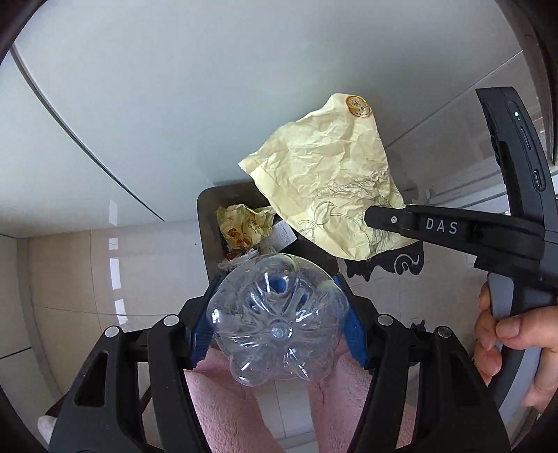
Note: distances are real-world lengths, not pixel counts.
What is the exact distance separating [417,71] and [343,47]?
0.07 m

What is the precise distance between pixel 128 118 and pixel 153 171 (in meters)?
0.12

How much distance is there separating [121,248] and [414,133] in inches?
30.96

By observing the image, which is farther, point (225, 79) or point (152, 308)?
point (152, 308)

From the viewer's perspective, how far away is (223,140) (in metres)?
0.22

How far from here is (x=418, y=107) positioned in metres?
0.17

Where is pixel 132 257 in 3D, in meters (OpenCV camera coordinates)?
(-0.466, 0.104, 0.560)

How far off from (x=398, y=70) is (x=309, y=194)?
0.442 ft

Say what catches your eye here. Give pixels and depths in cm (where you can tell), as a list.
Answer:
- yellow wrapper (331,181): 15.9 cm
- clear plastic bottle (277,321)
- dark trash bin (206,223): 30.5 cm

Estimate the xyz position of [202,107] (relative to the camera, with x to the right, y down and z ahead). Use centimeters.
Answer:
(-6.5, -10.0, 15.6)

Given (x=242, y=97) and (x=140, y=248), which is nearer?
(x=242, y=97)

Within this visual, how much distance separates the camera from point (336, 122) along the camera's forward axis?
0.447 ft

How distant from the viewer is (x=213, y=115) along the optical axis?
0.560ft

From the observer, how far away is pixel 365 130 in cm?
13.8

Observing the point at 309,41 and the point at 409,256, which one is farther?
the point at 409,256

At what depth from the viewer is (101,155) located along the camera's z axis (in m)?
0.17

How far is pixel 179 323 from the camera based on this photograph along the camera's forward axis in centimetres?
7.3

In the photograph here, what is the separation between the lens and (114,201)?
12.33 inches
